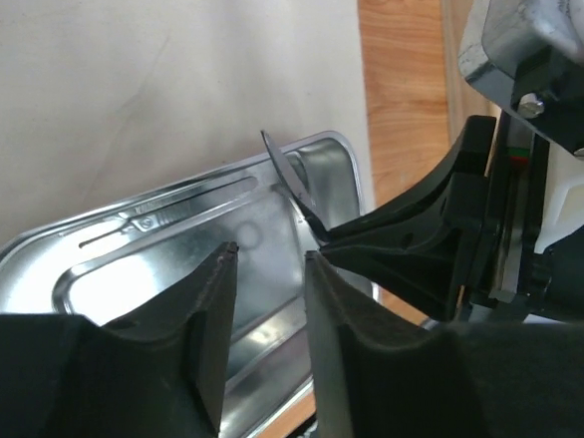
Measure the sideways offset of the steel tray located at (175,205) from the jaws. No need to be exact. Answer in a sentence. I'd say 59 millimetres to the left.
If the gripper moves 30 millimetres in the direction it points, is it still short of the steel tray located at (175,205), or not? yes
